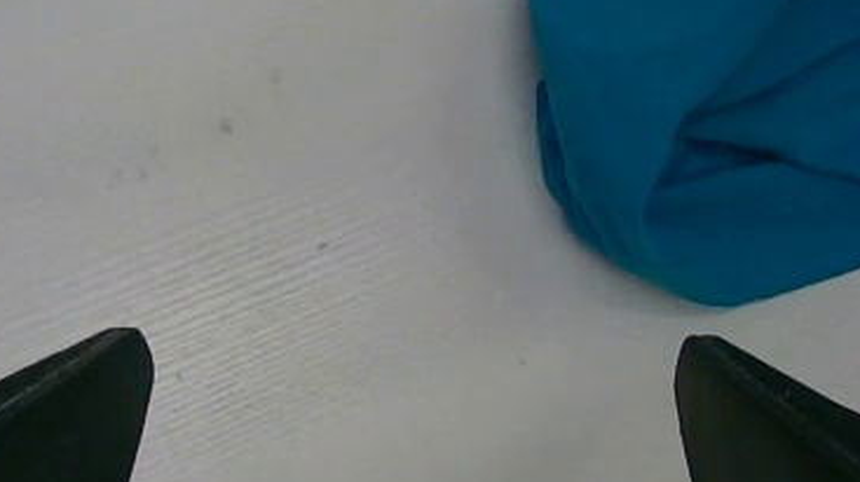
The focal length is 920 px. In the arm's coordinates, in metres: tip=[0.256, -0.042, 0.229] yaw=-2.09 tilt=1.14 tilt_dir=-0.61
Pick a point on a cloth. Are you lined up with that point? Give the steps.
Cloth: at (816, 71)
Spot straight below the gripper: (325, 428)
Gap right in the image: about 0.198 m
Gap up in the image: about 0.148 m
Image right, in the arm's axes = (cos(yaw), sin(yaw)) = (cos(-2.09), sin(-2.09)) = (-0.496, -0.868)
Image up, in the arm's axes = (-sin(yaw), cos(yaw)) = (0.868, -0.496)
Move = gap right * image right + gap up * image up = 0.198 * (-0.496, -0.868) + 0.148 * (0.868, -0.496) = (0.030, -0.245) m
Target = tip + move = (0.256, -0.042) + (0.030, -0.245) = (0.286, -0.287) m
Distance to move = sqrt(0.030^2 + (-0.245)^2) = 0.247 m
Lined up (within 0.02 m)? 0.247 >= 0.02, so no
